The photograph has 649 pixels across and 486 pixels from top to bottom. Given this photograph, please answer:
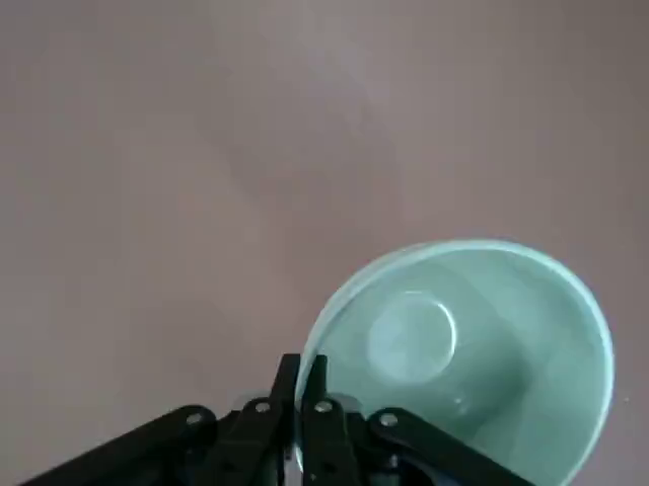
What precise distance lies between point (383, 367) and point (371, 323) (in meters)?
0.02

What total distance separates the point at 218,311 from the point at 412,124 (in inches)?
8.66

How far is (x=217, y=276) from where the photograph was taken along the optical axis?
0.33 meters

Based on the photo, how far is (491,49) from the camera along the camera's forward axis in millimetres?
286

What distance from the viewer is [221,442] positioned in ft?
0.28

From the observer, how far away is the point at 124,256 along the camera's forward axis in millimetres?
339

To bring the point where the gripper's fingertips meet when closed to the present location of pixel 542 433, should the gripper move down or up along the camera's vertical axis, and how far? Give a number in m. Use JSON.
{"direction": "down", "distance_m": 0.023}

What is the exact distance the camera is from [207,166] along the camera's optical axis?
32.1cm

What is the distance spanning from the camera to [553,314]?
14.9 cm

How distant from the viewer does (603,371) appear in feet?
0.45

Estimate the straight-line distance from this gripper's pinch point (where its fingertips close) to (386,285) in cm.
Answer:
5.0

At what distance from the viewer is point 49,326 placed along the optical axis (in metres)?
0.36

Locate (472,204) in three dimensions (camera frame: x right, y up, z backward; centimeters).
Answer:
(11.2, 3.4, -30.3)

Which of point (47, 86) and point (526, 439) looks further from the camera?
point (47, 86)

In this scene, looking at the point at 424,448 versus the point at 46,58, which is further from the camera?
the point at 46,58

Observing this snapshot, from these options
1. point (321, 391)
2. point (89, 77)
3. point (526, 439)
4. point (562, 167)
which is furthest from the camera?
point (89, 77)

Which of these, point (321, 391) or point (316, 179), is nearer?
point (321, 391)

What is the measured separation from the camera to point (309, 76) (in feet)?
0.99

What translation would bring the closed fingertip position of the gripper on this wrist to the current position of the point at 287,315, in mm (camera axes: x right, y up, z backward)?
(-24, -5, -174)

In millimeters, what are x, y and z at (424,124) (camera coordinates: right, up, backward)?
(75, 95, -298)

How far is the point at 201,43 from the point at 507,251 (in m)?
0.29

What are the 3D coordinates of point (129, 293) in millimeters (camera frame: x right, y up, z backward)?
(-173, -39, -343)

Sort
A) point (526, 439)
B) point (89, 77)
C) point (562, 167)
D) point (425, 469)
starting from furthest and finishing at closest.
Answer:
point (89, 77) > point (562, 167) > point (526, 439) > point (425, 469)

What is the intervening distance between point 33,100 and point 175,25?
5.48 inches

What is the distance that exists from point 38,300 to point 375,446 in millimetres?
373

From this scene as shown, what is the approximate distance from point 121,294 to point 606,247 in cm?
39.9

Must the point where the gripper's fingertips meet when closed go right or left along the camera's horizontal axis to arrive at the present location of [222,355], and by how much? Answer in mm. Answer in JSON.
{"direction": "left", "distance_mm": 82}
